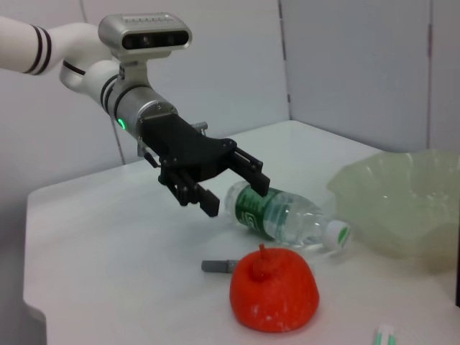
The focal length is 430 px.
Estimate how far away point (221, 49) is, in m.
0.939
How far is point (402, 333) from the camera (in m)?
0.382
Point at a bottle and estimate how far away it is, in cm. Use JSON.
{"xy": [284, 215], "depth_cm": 50.9}
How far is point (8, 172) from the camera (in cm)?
84.6
